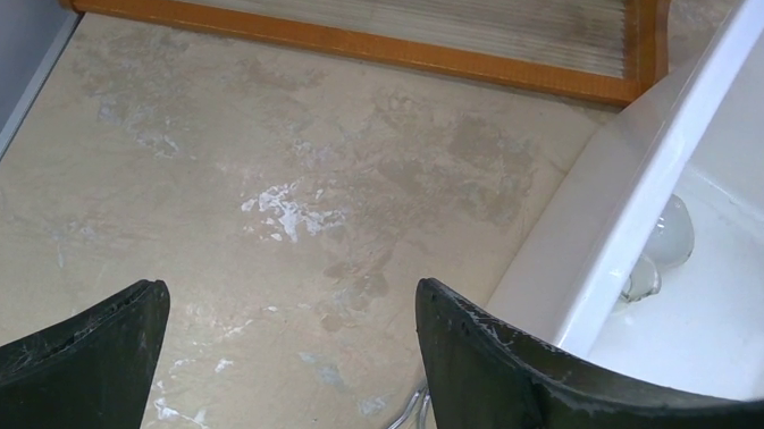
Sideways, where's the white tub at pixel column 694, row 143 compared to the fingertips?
right: 16.9 centimeters
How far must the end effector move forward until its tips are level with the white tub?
~7.6 centimeters
